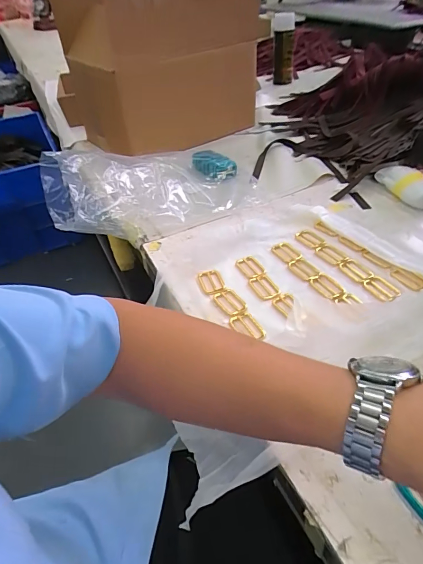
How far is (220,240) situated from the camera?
579 millimetres

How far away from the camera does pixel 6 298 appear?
0.837ft

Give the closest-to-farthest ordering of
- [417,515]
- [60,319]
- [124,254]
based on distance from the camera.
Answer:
[60,319] < [417,515] < [124,254]

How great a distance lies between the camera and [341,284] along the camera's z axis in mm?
505

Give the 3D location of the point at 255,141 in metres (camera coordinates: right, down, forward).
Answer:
(0.105, -0.337, 0.897)

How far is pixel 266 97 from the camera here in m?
1.18

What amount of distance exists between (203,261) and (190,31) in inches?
16.69

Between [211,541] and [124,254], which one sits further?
[124,254]

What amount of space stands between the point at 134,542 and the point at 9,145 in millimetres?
2307

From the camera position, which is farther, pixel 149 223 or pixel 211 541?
pixel 149 223

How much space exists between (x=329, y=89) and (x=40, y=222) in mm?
1405

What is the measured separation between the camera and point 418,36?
6.641ft

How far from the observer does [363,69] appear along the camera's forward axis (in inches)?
38.89

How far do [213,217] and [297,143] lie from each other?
1.194 ft

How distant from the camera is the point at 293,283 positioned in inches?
20.08

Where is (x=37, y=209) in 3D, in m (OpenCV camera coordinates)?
(-0.809, -0.339, 1.749)

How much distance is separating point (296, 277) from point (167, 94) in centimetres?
63.7

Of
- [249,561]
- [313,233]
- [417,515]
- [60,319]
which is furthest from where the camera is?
[313,233]

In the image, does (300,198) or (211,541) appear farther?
(300,198)

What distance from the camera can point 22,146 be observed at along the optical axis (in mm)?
2096

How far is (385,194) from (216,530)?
0.59m

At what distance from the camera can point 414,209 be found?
627 mm

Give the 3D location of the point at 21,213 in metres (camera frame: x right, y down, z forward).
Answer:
(-0.894, -0.325, 1.768)
